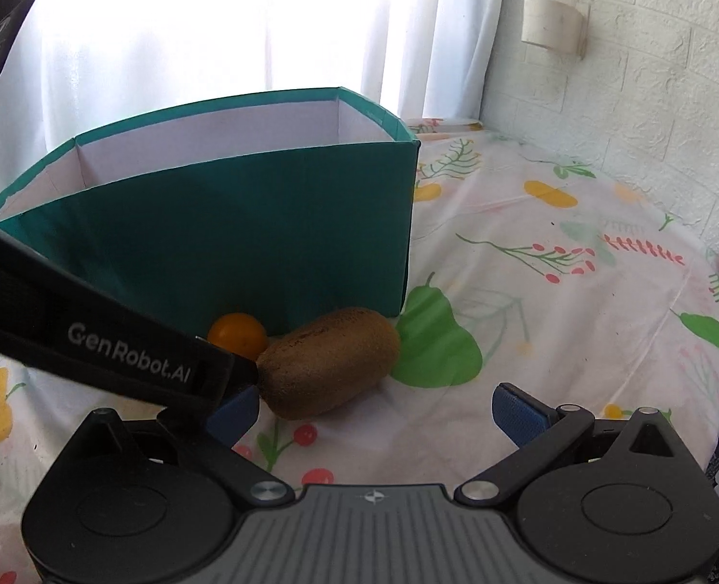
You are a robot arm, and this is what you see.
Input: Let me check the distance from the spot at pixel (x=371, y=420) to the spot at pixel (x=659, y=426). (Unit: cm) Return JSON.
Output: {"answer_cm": 13.0}
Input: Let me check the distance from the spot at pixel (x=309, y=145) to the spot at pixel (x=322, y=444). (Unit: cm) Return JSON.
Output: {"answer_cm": 28.5}
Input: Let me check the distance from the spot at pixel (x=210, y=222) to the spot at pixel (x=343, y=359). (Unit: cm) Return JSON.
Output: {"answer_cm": 8.7}
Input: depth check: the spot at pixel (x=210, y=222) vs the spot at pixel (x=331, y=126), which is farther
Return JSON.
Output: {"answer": "spot at pixel (x=331, y=126)"}
